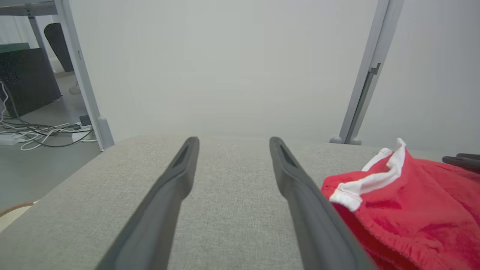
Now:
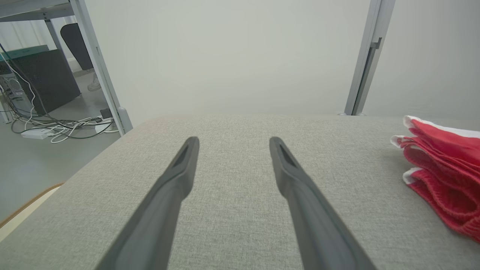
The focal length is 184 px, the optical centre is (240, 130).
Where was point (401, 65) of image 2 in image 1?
[397, 92]
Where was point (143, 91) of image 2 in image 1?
[127, 101]
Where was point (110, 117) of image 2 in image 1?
[90, 124]
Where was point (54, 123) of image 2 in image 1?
[26, 128]
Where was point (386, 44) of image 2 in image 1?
[384, 71]
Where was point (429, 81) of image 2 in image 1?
[424, 110]
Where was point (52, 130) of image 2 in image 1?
[24, 136]
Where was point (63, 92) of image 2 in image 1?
[42, 93]
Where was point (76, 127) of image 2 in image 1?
[51, 134]
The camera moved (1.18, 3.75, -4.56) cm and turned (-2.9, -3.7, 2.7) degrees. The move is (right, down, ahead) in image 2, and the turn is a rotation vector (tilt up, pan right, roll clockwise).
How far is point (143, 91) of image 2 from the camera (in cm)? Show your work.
In image 1: (127, 101)
Lens distortion: small
With the camera's turn undone = (127, 101) rotated by (2.9, 3.7, -2.7) degrees = (141, 98)
Shift in y = 98 − 91 = 7 px, too small to triangulate
Depth ≈ 79.6 cm
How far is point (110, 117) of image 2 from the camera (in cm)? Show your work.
In image 1: (90, 124)
Lens distortion: small
With the camera's turn undone = (90, 124) rotated by (2.9, 3.7, -2.7) degrees = (108, 122)
Shift in y = 122 − 117 = 5 px, too small to triangulate
Depth ≈ 129.9 cm
